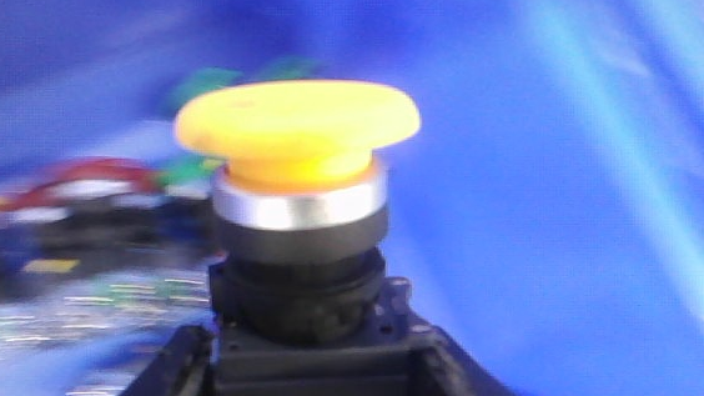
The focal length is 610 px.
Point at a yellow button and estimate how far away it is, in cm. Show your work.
Pixel: (288, 136)
Edge pixels: (182, 144), (419, 127)
Span in the image = √((419 − 182)² + (144 − 127)²) = 238 px
True span ≈ 3.7 cm
Depth = focal length × true span / span in the image = 610 × 3.7 / 238 = 9.5 cm
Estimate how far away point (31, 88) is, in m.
0.32
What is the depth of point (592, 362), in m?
0.27
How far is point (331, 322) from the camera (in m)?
0.10
